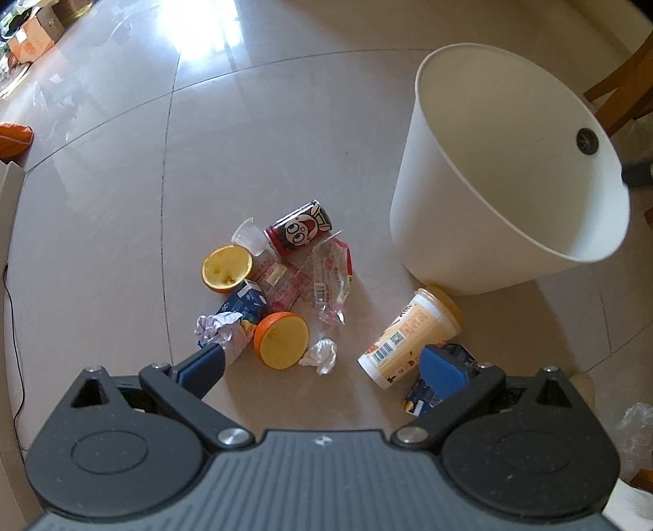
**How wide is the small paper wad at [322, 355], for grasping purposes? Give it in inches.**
roughly 1.5 inches

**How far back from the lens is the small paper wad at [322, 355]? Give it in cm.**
roughly 38.0 centimeters

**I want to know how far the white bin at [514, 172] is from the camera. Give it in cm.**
roughly 36.2 centimeters

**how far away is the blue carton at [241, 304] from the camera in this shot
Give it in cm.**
roughly 38.2 centimeters

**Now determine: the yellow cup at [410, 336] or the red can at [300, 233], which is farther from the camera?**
the red can

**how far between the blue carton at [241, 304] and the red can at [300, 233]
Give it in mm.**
roughly 124 millimeters

